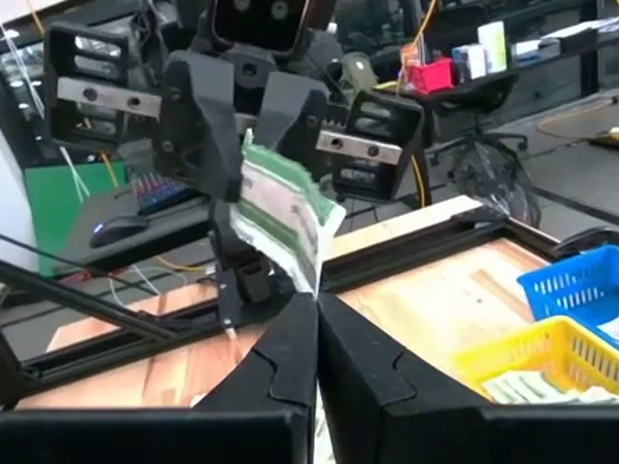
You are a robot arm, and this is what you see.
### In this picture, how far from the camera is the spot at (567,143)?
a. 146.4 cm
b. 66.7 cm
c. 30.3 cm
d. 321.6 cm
d. 321.6 cm

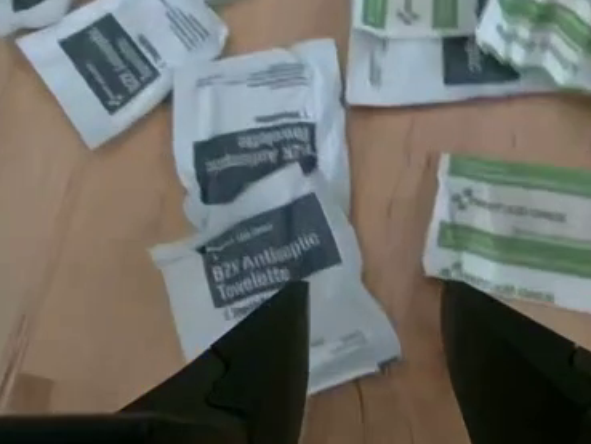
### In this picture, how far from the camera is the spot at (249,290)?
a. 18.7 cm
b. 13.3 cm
b. 13.3 cm

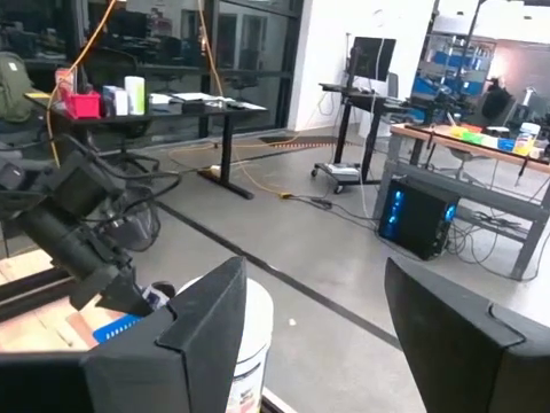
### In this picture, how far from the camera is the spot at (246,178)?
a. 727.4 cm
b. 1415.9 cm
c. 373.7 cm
c. 373.7 cm

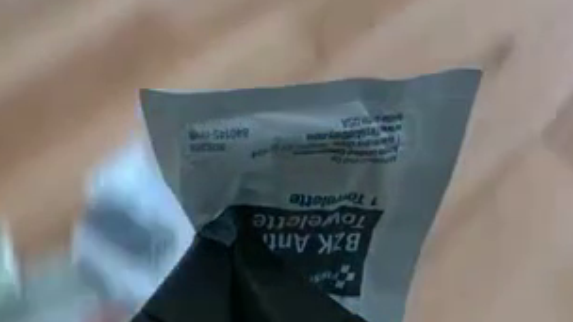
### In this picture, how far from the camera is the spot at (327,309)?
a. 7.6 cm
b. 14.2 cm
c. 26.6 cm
a. 7.6 cm

